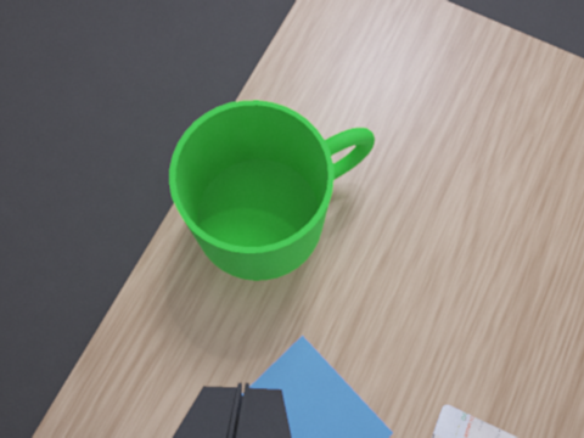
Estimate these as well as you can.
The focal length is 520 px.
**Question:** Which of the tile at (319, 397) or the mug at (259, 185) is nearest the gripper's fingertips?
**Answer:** the tile

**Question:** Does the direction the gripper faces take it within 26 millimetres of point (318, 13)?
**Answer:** no

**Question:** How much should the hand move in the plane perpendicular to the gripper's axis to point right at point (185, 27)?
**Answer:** left 83 millimetres, up 49 millimetres

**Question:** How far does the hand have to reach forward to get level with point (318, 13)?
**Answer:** 337 millimetres

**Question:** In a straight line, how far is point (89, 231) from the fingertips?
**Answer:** 262 millimetres

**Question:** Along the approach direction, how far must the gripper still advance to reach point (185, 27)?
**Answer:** 326 millimetres

